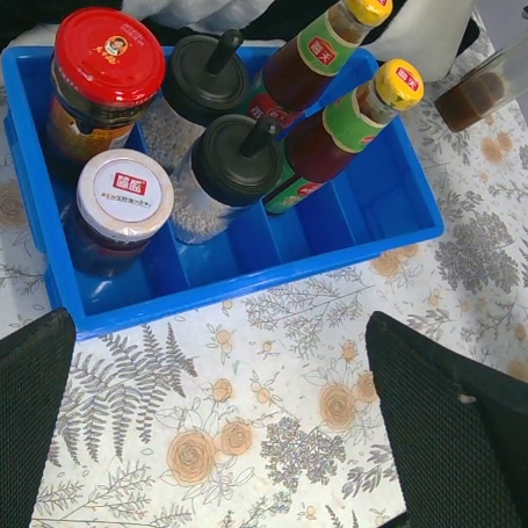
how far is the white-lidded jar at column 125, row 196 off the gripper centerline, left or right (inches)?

Left by 2.5 inches.

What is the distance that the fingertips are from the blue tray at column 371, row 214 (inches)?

16.0 inches.

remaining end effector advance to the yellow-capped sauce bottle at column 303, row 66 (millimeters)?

271 millimeters.

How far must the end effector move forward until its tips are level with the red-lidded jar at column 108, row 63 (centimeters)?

19.1 centimeters.

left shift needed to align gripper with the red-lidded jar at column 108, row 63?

Yes.

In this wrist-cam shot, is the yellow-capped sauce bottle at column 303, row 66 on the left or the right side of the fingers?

Right.

